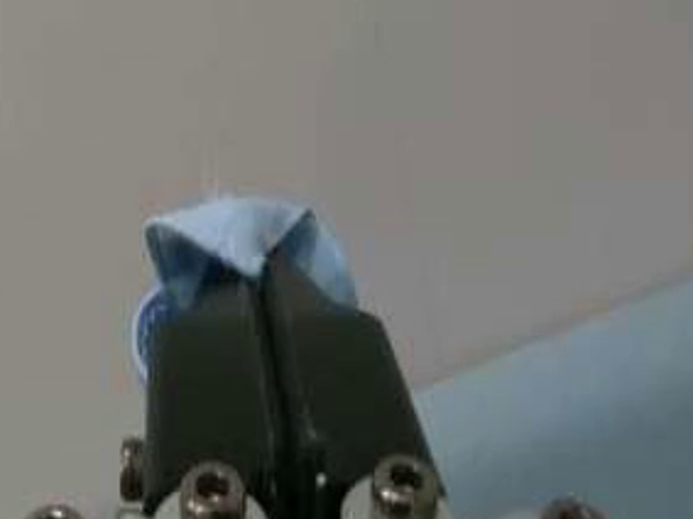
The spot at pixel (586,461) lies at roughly 0.616 metres from the camera.
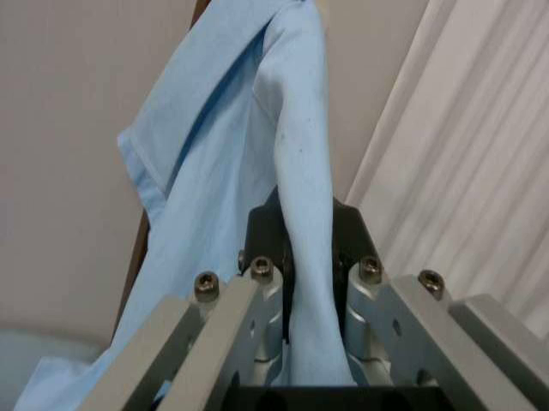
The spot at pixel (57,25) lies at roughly 0.383 metres from the camera.
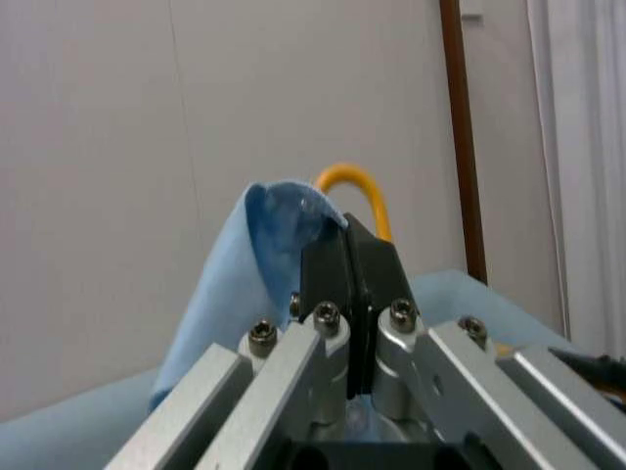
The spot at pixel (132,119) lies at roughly 0.624 metres from the camera.
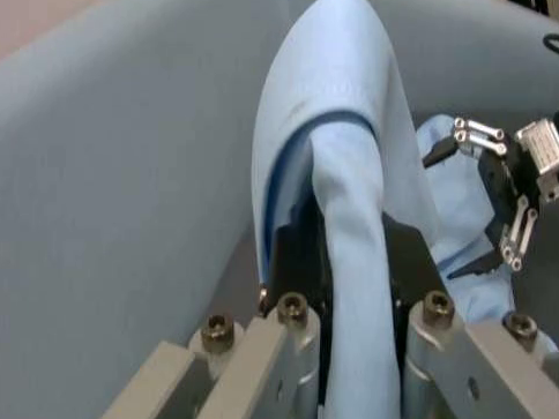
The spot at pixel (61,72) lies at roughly 0.479 metres from the camera.
